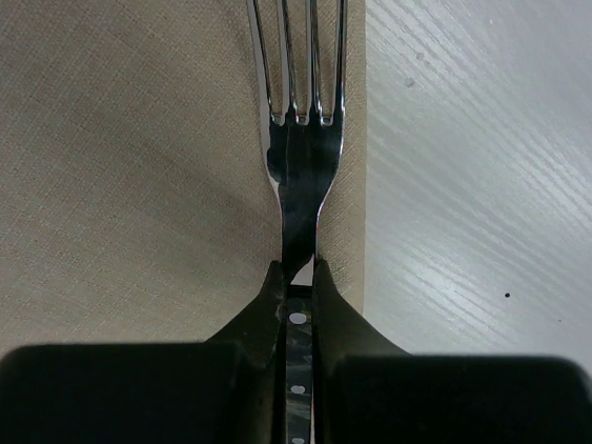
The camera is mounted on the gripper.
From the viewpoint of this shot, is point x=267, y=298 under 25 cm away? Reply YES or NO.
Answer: YES
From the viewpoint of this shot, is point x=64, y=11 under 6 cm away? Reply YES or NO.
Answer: NO
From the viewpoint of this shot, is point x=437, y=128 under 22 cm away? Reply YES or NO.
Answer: YES
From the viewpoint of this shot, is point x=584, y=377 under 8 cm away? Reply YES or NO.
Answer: YES
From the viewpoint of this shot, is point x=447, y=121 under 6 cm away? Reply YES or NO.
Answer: NO
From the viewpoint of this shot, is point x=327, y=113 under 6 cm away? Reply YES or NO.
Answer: NO
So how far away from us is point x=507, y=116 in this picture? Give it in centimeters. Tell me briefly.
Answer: 13.9 cm from the camera.
